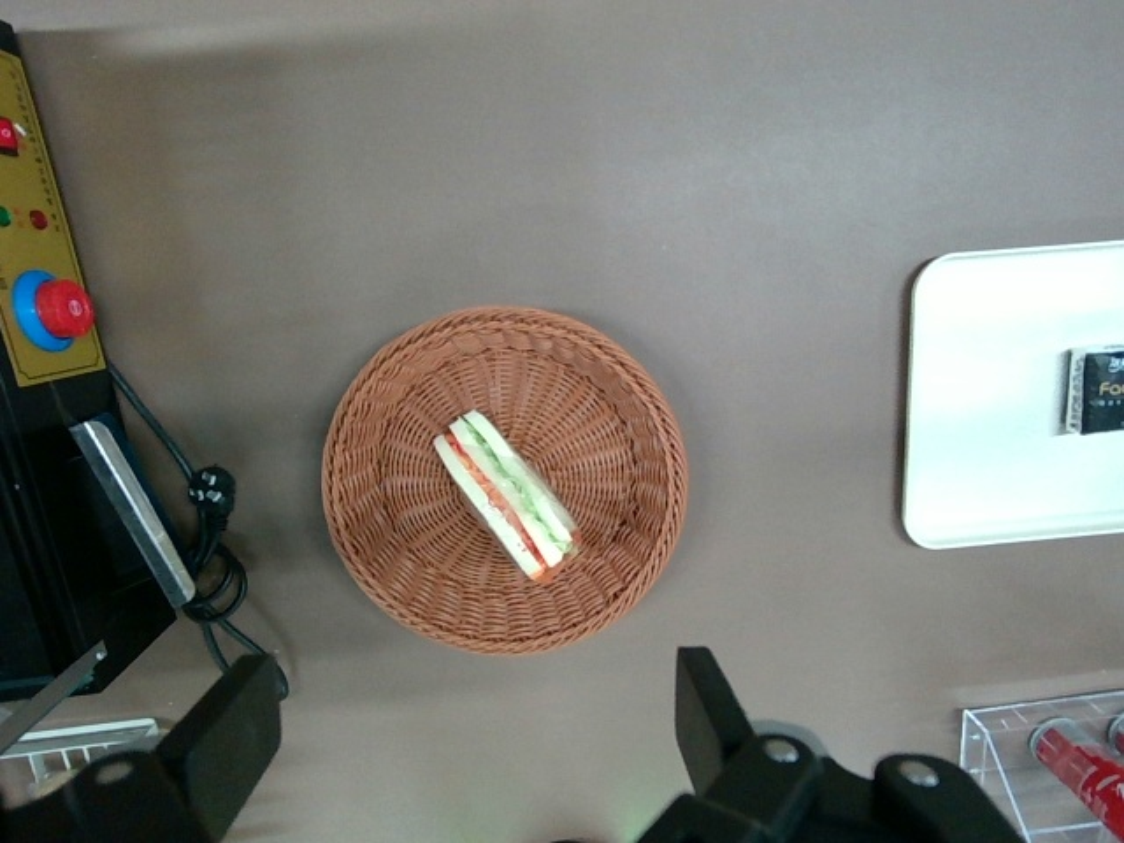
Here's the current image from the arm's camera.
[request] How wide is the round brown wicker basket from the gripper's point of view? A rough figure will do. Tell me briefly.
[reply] I'd say 291 mm.
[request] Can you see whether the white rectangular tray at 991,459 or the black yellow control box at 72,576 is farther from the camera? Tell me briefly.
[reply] That's the white rectangular tray.
